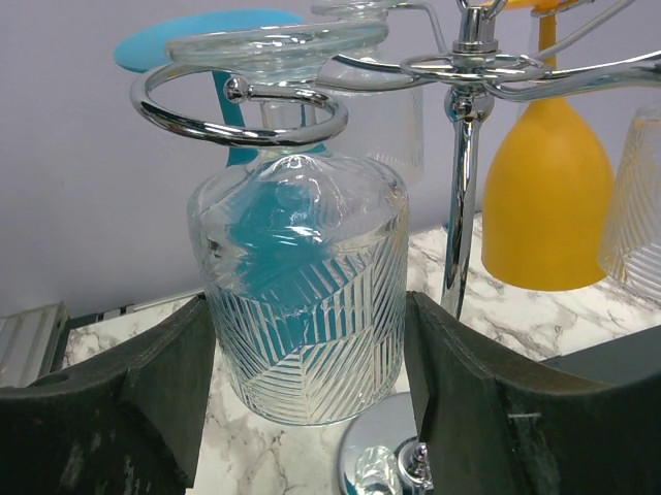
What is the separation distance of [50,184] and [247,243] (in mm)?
501

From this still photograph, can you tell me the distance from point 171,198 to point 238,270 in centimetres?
47.9

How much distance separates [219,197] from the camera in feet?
0.35

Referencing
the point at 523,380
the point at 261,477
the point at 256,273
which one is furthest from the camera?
the point at 261,477

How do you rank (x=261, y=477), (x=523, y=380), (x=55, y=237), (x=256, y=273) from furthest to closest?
(x=55, y=237), (x=261, y=477), (x=256, y=273), (x=523, y=380)

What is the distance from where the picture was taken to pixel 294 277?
0.10m

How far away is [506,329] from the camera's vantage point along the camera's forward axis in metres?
0.47

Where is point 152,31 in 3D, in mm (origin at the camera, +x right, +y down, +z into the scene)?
(-77, -94, 171)

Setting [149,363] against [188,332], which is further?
[188,332]

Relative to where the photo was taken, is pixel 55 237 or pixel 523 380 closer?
pixel 523 380

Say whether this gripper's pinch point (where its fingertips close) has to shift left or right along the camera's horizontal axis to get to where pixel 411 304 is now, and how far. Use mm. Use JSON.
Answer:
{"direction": "right", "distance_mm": 32}

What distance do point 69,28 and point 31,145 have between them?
137 millimetres

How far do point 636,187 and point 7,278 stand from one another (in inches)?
25.83

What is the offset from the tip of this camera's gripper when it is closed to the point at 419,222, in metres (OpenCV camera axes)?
(0.154, -0.068, 0.547)

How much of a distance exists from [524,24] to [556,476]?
2.283 ft

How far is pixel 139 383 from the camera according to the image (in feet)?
0.28

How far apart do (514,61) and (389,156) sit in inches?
4.43

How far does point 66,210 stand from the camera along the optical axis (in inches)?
19.71

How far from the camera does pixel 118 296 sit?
1.907 feet

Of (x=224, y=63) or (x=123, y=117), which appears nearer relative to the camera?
(x=224, y=63)

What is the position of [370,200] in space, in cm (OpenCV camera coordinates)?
(1.0, -1.3, 10.7)

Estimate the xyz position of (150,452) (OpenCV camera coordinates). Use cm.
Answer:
(-4.1, 4.6, 9.0)

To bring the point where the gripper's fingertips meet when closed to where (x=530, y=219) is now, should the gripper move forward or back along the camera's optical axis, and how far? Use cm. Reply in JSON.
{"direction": "forward", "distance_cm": 9.1}

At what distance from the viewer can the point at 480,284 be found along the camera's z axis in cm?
53.9

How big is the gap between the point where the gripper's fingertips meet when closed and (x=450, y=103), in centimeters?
9.6

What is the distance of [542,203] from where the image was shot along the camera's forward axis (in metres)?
0.23

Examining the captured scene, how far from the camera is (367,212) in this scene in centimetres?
10.5
